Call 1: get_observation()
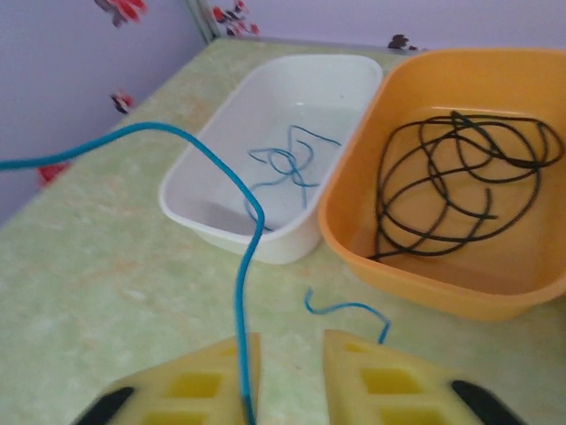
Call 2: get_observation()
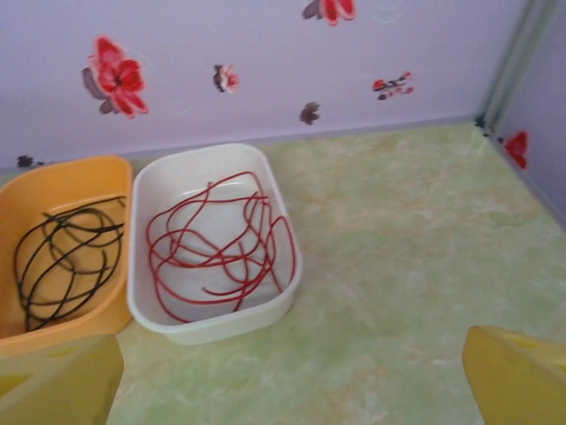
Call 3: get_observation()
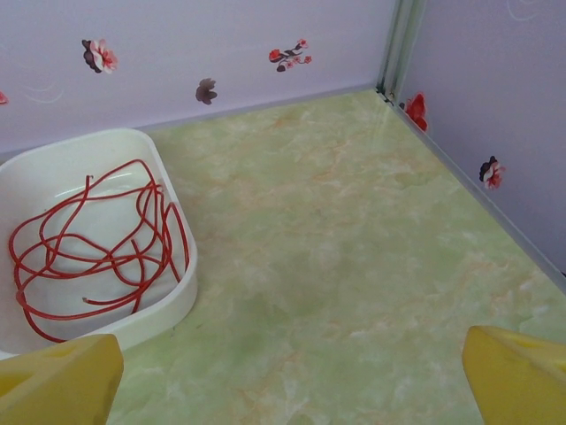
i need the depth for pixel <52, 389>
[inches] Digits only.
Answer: 2.7
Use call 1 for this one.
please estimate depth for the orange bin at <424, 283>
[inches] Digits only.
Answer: 8.0
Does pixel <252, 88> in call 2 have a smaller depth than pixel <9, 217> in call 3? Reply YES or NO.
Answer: NO
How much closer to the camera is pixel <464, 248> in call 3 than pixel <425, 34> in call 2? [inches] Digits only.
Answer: 5.3
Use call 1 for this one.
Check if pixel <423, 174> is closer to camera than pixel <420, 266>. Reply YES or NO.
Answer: NO
